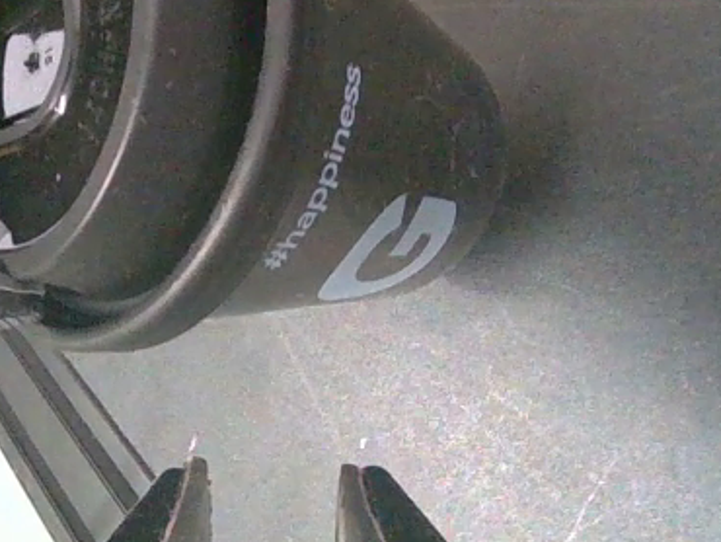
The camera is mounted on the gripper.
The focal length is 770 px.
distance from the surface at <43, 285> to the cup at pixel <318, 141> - 0.05 m
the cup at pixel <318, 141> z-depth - 0.10 m
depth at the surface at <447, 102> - 0.14 m
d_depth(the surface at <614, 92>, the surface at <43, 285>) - 0.08 m
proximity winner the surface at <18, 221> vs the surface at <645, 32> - the surface at <18, 221>
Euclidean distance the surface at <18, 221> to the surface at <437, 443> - 0.13 m
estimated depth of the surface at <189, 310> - 0.10 m
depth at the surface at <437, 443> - 0.20 m
